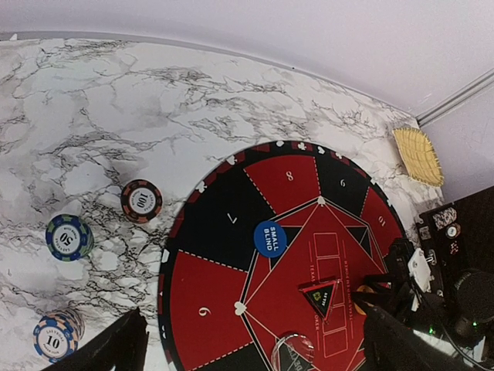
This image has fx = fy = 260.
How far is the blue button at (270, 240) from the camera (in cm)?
34.7
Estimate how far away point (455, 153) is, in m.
0.654
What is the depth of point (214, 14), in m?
0.360
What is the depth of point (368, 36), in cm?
42.6
